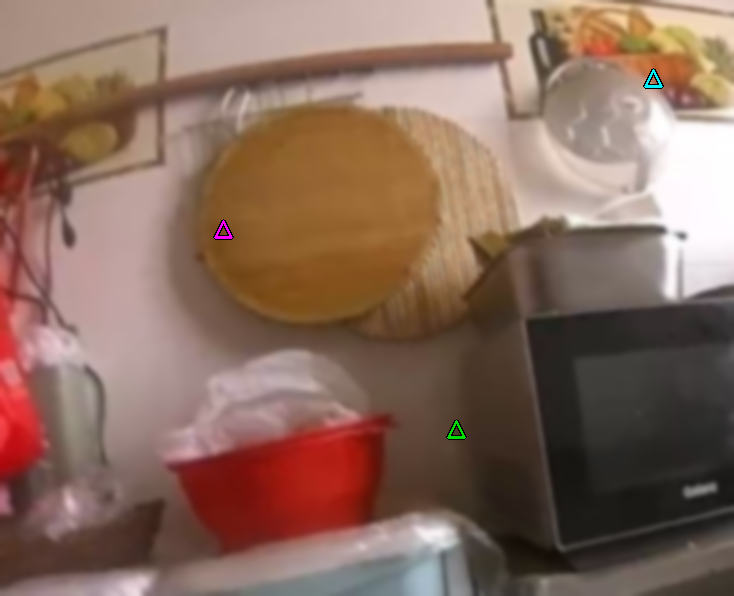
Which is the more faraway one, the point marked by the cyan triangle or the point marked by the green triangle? The point marked by the cyan triangle
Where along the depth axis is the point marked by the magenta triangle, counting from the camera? ~1064 millimetres
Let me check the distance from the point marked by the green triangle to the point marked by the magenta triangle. ~480 millimetres
